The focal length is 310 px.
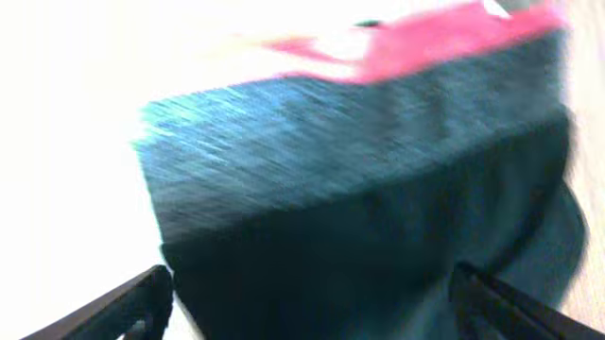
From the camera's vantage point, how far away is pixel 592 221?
34.0 cm

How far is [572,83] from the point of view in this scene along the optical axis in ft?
1.006

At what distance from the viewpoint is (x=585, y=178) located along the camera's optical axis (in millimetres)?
328

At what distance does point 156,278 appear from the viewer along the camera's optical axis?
3.54 inches

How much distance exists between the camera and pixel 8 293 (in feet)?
0.721

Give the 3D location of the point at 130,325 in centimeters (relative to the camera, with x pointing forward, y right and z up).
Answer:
(8.1, -4.6, -4.1)

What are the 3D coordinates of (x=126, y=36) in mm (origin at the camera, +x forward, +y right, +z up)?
(208, -122, 92)

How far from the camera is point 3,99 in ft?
0.661

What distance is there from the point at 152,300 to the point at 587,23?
42.3cm

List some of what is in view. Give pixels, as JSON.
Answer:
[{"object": "dark garment", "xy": [359, 189]}]

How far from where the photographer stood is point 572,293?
0.354 meters

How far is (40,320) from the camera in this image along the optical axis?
225 mm
